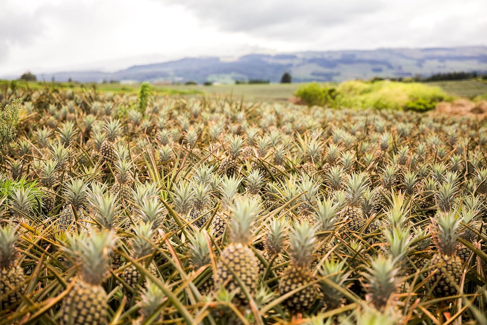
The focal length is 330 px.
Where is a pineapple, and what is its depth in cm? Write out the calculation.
Location: (239, 254)
Edge pixels: (235, 303), (244, 201)
Apparent span = sqrt((244 - 235)^2 + (303 - 201)^2) = 102 px
Physical span ≈ 30.4 cm
Distance = focal length * physical span / apparent span = 330 * 30.4 / 102 = 98.4 cm
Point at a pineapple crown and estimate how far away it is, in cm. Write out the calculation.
Location: (91, 253)
Edge pixels: (88, 231), (95, 284)
Apparent span = sqrt((95 - 88)^2 + (284 - 231)^2) = 53 px
Physical span ≈ 14.8 cm
Distance = focal length * physical span / apparent span = 330 * 14.8 / 53 = 92.2 cm
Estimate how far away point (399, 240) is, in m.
1.002
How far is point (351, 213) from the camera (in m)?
1.355
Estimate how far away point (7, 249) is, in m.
0.972
